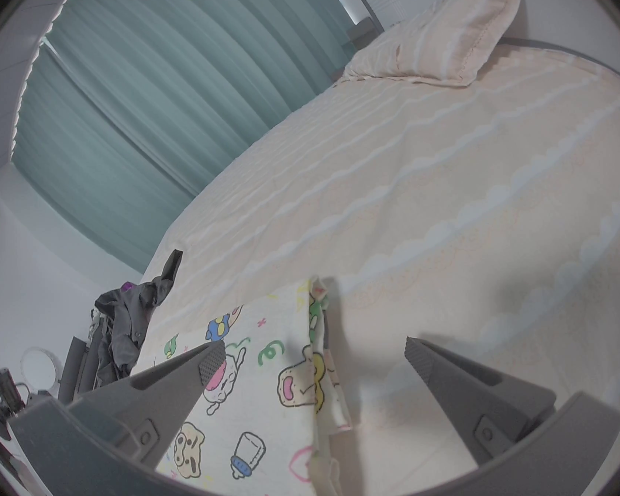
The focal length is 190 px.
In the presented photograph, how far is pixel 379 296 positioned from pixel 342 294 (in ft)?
0.095

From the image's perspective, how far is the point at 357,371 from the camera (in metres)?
0.104

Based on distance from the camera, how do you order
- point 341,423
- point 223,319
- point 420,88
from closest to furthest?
point 341,423, point 223,319, point 420,88

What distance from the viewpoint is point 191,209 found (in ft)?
3.179

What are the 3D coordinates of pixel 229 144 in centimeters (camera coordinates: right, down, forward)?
(-59.5, -76.5, 124.4)

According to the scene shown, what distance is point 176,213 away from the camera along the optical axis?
153.7cm

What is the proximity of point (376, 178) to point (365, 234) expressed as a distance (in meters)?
0.074

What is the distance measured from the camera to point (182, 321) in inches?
10.87

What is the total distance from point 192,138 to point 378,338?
1639 millimetres

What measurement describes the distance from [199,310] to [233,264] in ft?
0.300

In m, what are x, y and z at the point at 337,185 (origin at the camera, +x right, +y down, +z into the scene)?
(0.034, -0.077, 0.230)

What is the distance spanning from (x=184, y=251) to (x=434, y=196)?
615 millimetres

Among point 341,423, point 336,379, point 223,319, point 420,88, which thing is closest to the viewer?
point 341,423

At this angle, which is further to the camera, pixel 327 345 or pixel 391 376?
pixel 327 345

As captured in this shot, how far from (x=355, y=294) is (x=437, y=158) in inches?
6.16

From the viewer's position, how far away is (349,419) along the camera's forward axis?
86 millimetres

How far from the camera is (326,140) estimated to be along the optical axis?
34.3 cm

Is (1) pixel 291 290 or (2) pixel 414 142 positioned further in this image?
(2) pixel 414 142

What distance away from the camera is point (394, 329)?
0.349 ft

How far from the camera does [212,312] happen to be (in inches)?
9.23

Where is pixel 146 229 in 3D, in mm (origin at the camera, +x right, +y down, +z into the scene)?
(-1664, -192, 1574)

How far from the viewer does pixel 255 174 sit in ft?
1.643

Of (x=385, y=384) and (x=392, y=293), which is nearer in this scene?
(x=385, y=384)
